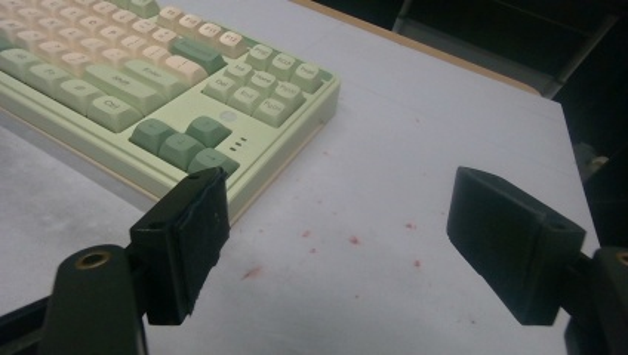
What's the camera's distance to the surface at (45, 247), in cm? 14.0 cm
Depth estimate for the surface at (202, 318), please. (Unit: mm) 133 mm
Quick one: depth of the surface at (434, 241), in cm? 19.0 cm
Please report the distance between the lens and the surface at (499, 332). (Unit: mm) 158 mm
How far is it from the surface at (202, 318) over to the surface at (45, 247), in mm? 78 mm
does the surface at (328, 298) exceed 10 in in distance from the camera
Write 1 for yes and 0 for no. 0
